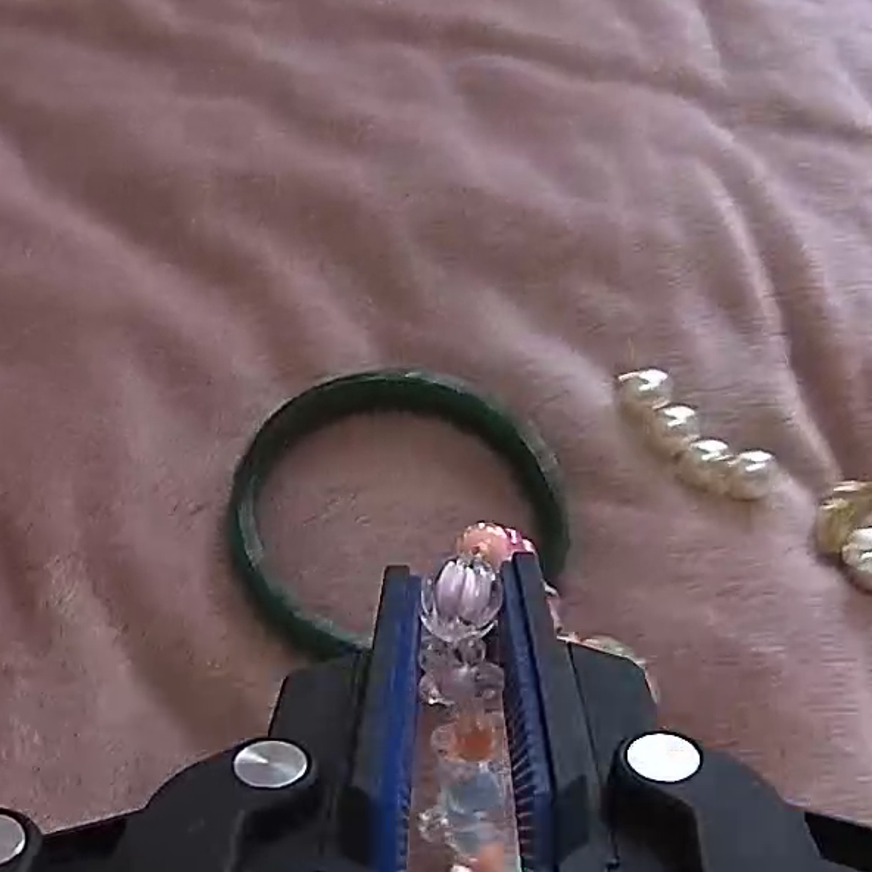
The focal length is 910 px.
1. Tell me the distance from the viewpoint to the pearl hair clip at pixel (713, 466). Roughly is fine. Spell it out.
two hundred fourteen millimetres
